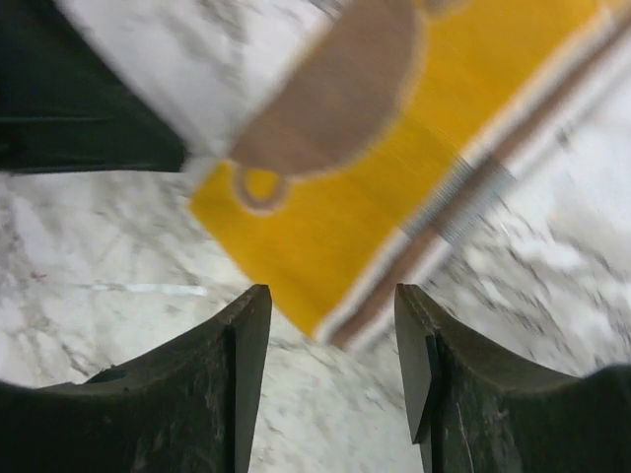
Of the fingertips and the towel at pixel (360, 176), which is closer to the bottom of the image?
the fingertips
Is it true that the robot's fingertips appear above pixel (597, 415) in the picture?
yes
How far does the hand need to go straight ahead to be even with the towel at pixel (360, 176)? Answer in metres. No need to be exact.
0.09 m
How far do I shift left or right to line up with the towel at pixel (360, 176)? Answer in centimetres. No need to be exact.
right 1 cm
